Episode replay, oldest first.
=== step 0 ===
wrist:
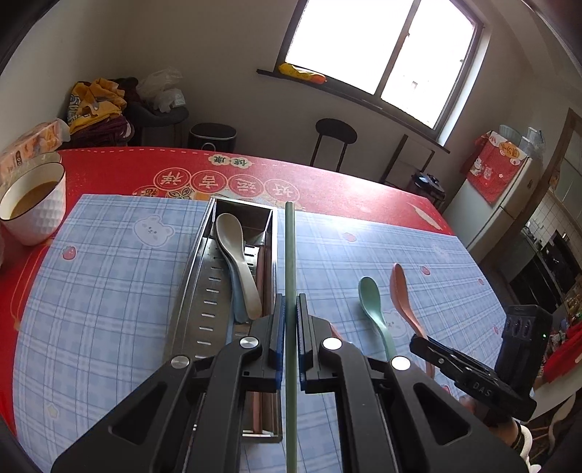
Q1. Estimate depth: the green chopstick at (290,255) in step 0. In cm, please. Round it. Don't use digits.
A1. Thirteen centimetres

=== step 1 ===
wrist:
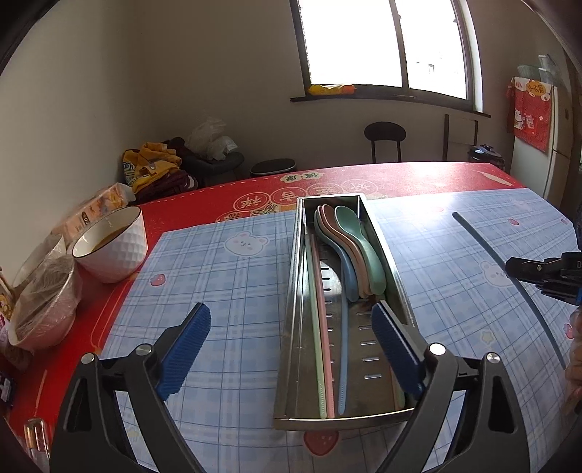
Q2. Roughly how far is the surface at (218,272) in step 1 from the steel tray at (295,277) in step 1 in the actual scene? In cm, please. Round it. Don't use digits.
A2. Twelve centimetres

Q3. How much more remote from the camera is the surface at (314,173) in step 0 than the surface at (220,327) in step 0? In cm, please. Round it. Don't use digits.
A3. Thirty-three centimetres

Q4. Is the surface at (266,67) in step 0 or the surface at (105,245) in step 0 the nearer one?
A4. The surface at (105,245) in step 0

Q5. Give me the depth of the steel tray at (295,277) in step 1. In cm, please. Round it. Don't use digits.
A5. Nineteen centimetres

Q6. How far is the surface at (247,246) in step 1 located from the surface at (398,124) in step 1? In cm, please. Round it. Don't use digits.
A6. One hundred twenty-eight centimetres

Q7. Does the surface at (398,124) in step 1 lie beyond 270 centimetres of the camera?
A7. Nope

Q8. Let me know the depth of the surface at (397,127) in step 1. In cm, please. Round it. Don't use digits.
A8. One hundred two centimetres

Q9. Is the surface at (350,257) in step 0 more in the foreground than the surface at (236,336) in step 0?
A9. Nope

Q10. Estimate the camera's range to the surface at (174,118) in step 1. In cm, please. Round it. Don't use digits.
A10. Ninety-eight centimetres

